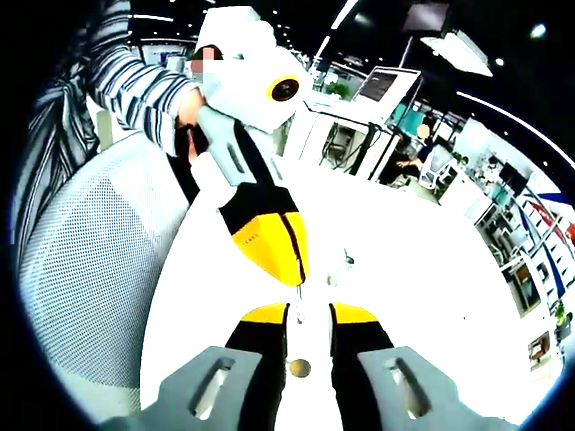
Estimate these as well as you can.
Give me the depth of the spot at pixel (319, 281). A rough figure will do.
The depth is 270 mm.
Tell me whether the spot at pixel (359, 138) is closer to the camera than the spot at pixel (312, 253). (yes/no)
no
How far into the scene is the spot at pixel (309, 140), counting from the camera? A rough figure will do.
1948 mm, roughly.
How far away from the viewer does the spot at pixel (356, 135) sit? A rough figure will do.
About 2063 mm from the camera.
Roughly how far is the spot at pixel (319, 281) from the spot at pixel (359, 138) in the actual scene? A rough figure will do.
Approximately 2034 mm.
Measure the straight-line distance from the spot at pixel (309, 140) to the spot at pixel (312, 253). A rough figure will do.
roughly 1886 mm
